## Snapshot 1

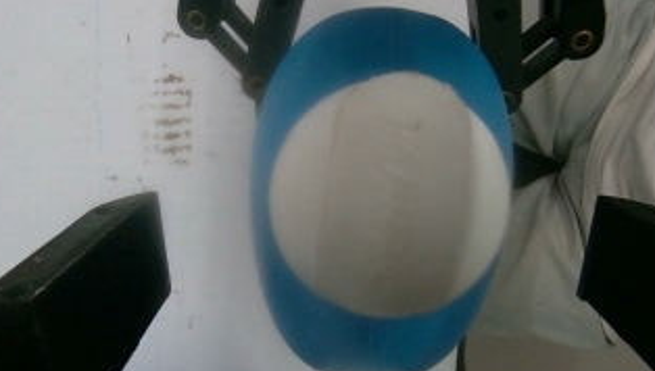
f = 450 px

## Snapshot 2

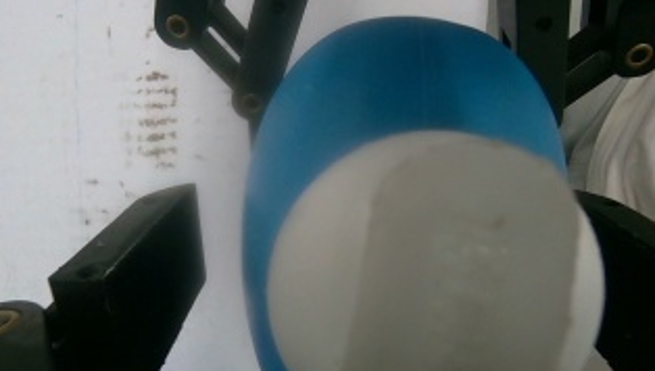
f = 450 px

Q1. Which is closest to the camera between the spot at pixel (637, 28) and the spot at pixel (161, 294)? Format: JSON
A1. {"answer": "spot at pixel (637, 28)"}

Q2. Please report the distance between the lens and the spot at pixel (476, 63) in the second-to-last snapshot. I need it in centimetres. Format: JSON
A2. {"answer_cm": 6.9}

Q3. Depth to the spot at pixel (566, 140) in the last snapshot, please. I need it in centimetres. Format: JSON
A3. {"answer_cm": 47.9}

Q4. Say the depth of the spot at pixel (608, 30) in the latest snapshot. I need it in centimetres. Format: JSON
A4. {"answer_cm": 8.0}

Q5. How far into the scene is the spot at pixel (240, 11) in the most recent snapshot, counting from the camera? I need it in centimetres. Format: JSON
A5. {"answer_cm": 33.1}

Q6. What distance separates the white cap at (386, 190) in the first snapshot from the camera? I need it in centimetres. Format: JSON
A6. {"answer_cm": 4.4}

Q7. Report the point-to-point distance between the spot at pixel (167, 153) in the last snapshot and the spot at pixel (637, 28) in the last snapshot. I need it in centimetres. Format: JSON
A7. {"answer_cm": 31.8}

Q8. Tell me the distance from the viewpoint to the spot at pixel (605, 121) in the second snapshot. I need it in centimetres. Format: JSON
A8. {"answer_cm": 43.4}

